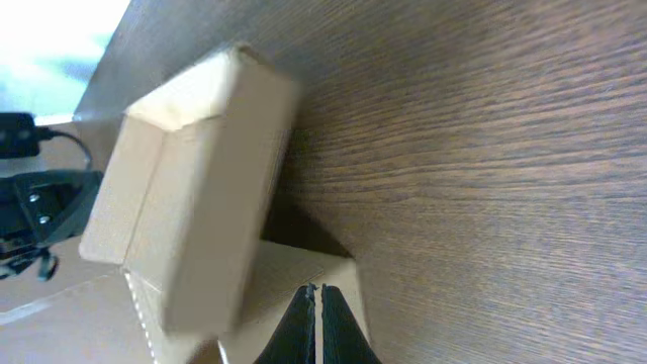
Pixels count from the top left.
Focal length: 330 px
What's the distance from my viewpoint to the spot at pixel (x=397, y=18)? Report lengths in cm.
15.7 centimeters
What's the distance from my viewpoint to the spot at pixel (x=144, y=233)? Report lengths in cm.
28.3 centimeters
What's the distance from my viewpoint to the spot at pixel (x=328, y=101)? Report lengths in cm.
20.3 centimeters
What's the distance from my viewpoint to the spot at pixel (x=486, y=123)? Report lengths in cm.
14.0 centimeters
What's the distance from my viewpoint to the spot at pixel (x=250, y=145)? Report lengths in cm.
14.9 centimeters
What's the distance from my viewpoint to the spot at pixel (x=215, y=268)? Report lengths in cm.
14.0 centimeters
